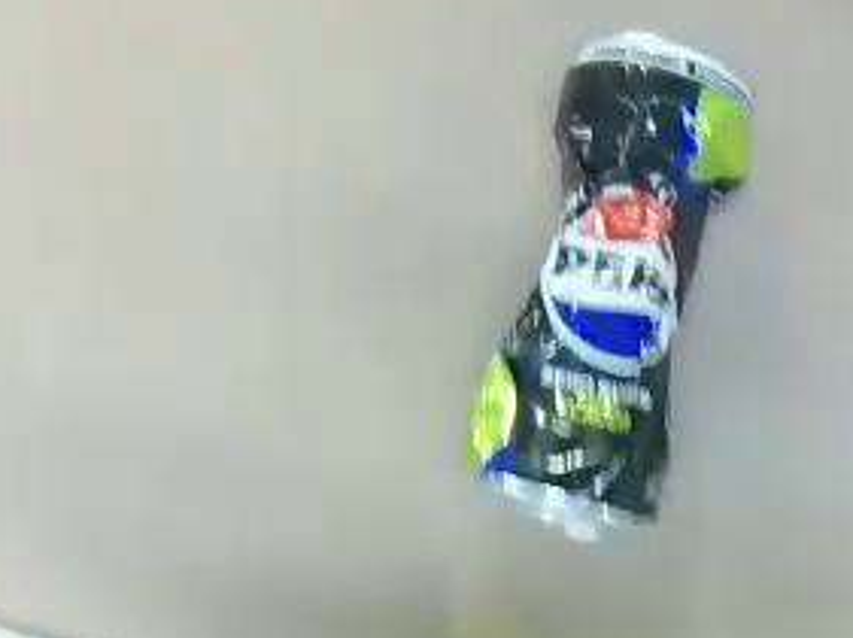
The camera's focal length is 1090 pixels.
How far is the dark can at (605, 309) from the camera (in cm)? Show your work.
Actual size ≈ 13.3 cm
Opposite edges: (547, 523), (677, 45)
Apparent size = √((677 - 547)² + (523 - 45)²) = 495 px
Depth = focal length · actual size / apparent size = 1090 · 13.3 / 495 = 29.3 cm
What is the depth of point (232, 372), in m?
0.332
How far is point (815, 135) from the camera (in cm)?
32.3
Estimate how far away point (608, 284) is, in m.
0.282
